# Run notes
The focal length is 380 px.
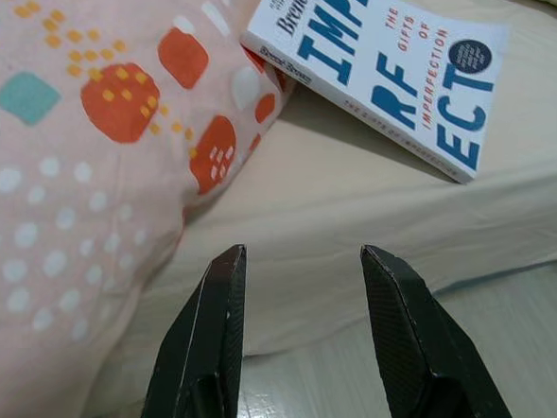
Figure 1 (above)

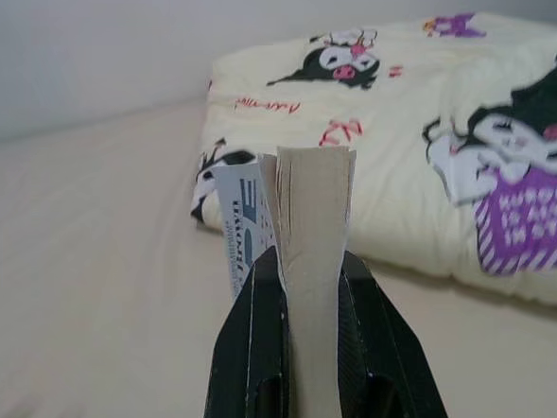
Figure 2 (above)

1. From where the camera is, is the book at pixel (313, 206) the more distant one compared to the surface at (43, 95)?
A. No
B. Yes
A
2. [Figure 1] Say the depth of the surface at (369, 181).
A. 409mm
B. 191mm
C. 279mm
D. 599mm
C
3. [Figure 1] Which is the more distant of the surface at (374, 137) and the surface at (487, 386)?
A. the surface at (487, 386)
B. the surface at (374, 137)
B
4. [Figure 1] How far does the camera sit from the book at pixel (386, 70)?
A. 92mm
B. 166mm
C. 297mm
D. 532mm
C
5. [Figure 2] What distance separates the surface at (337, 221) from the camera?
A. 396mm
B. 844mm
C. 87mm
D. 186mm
C
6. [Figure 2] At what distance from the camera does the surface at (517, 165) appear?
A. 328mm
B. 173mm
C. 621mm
A
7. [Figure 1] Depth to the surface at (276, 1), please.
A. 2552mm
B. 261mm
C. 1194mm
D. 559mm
B
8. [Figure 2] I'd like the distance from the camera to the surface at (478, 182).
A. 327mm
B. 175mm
A
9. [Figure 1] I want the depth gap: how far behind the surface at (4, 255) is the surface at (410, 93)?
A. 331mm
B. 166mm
B
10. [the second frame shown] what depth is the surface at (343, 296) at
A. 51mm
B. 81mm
B
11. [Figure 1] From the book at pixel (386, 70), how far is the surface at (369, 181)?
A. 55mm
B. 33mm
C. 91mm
C
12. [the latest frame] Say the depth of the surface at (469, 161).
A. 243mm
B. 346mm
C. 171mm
B
